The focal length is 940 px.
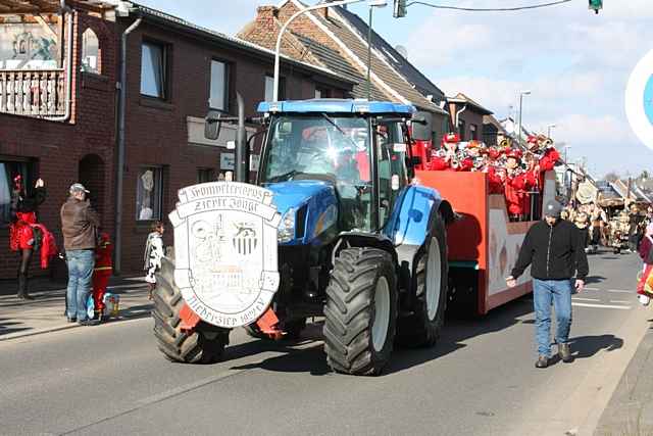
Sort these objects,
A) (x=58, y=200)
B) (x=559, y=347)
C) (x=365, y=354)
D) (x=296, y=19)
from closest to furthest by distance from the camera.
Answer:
1. (x=365, y=354)
2. (x=559, y=347)
3. (x=58, y=200)
4. (x=296, y=19)

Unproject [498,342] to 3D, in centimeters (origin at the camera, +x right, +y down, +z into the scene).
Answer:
(209, 151, 1142)

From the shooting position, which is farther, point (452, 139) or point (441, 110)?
point (441, 110)

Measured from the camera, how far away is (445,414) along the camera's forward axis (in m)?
7.44

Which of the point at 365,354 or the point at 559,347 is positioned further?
the point at 559,347

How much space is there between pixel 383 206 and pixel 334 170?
736 millimetres

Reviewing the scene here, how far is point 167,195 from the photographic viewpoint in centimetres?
2189

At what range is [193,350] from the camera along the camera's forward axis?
29.6 ft

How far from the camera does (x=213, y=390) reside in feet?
26.2

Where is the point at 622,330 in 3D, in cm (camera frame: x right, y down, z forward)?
(413, 157, 1309)

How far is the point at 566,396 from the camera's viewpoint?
831 centimetres

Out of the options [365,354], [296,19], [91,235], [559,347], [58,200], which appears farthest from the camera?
[296,19]

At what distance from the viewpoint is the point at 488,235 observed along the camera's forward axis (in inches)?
505

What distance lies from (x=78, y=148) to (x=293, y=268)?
36.0 feet

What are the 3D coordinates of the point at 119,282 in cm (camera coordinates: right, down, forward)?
(-403, 125, 1833)

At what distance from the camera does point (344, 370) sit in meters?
8.57

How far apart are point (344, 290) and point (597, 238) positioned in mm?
32947

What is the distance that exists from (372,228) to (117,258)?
1097 cm

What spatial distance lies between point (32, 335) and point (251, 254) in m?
4.35

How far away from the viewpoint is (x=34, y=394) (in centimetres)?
774

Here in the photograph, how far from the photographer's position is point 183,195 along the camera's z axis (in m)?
8.20

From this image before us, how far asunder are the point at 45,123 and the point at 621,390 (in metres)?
12.7

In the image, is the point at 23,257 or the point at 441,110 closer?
the point at 23,257
